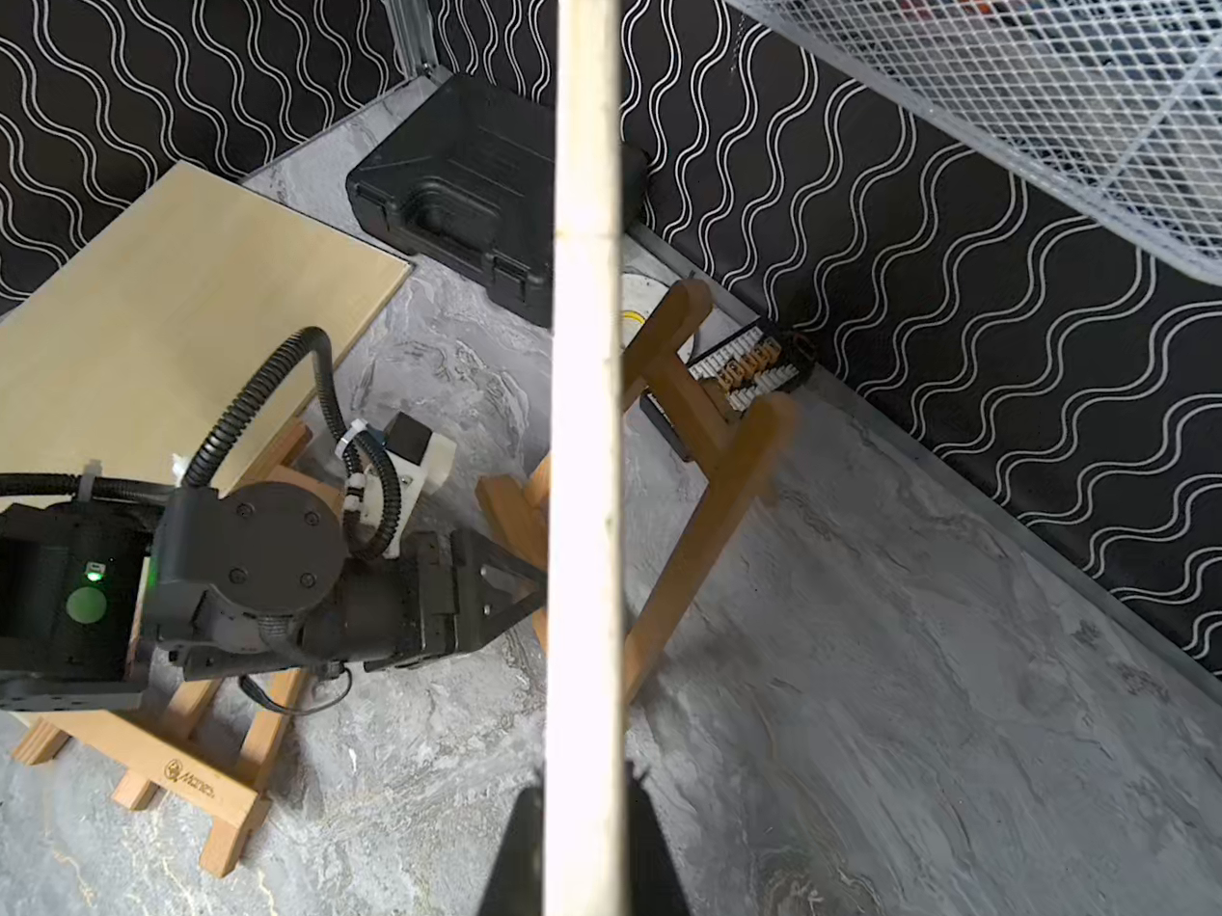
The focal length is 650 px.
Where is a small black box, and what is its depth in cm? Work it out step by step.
Pixel: (454, 185)
Edges: (442, 262), (531, 102)
Apparent span = √((531 - 442)² + (262 - 102)²) = 183 px
Physical span ≈ 18.1 cm
Depth = focal length × physical span / apparent span = 650 × 18.1 / 183 = 64.3 cm
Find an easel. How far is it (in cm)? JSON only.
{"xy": [737, 450], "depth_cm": 29.2}
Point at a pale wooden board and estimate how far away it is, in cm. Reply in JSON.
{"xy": [114, 365], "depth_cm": 57.2}
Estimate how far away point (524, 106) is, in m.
0.637
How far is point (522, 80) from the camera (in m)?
0.687
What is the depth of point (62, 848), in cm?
41.6
